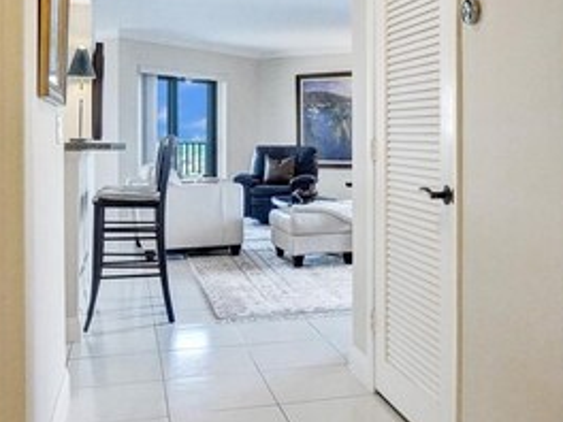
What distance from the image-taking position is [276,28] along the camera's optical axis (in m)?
8.20

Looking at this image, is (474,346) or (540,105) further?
(474,346)

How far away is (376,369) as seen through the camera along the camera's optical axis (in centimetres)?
312

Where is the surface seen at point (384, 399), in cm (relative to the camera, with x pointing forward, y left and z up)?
(304, -44, -78)

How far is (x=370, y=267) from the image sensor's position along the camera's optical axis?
3.21 m

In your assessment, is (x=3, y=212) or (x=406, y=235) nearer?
(x=3, y=212)

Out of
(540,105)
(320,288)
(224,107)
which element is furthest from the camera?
(224,107)

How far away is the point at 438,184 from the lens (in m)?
2.48

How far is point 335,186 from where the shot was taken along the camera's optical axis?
33.2ft

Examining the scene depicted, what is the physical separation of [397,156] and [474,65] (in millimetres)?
730

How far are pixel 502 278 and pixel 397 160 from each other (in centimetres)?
91

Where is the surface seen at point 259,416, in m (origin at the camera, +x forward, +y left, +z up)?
(2.91, 0.08, -0.79)

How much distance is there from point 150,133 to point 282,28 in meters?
2.31

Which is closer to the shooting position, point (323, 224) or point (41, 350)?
point (41, 350)

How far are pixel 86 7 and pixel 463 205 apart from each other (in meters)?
3.63

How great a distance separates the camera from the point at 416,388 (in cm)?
273

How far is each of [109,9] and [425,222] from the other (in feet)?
17.8

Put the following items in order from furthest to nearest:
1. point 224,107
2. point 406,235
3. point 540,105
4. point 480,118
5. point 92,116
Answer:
1. point 224,107
2. point 92,116
3. point 406,235
4. point 480,118
5. point 540,105

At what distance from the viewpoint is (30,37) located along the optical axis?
2.07 meters

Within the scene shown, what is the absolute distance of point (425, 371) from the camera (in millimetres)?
2660

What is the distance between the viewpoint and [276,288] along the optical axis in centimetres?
514

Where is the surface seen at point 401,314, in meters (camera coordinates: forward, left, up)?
(2.86, -0.48, -0.40)

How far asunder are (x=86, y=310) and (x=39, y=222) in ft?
7.58
